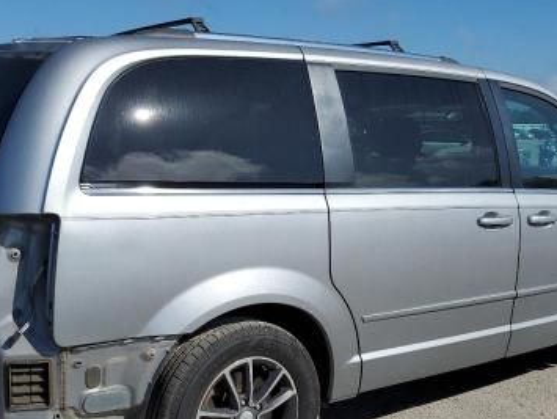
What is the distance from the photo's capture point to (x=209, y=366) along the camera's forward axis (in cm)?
325

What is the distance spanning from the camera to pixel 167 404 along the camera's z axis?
3175mm

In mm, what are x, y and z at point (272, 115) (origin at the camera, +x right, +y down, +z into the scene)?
(-26, -398, 3628)

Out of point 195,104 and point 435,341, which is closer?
point 195,104

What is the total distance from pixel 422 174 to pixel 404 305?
0.66 m

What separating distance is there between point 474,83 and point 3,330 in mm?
2790

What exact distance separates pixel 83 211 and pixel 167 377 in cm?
71

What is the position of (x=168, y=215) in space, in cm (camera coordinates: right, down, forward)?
(-41, 2, 318)

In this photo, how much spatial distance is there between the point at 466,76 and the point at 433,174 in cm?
67

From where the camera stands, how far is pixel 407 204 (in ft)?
13.0

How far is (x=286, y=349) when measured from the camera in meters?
3.50

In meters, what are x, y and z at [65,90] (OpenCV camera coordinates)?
(-0.78, -0.43, 3.12)

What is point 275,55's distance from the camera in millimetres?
3725

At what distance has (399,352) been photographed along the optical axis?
4005 mm

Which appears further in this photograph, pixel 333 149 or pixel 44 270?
pixel 333 149

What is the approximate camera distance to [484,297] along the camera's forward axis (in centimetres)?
431

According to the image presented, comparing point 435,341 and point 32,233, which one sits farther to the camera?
point 435,341

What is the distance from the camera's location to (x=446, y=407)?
4.77m

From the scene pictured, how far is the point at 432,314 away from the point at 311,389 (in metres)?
0.81

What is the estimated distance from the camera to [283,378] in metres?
3.55

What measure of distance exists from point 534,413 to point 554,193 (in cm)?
124
